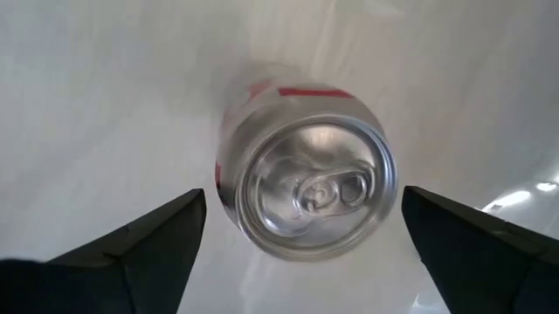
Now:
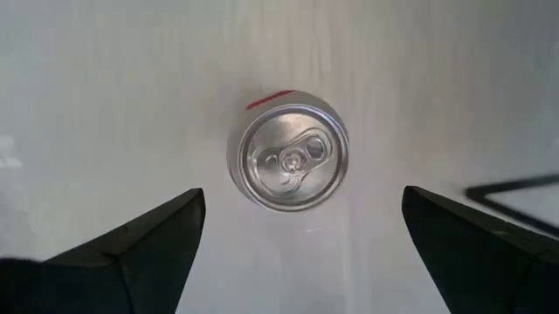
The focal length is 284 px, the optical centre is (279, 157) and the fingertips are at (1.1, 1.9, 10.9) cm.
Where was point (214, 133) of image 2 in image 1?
[186, 105]
